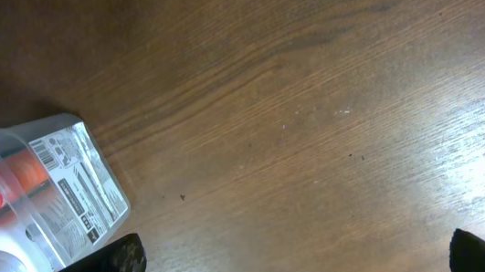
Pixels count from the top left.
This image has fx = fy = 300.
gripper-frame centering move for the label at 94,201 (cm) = left: 15.3, then down: 6.9
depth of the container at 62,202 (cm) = 20.8
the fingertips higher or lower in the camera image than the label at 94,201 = lower
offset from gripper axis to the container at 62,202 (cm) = left: 15.9, then down: 5.4
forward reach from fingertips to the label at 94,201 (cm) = 12.1
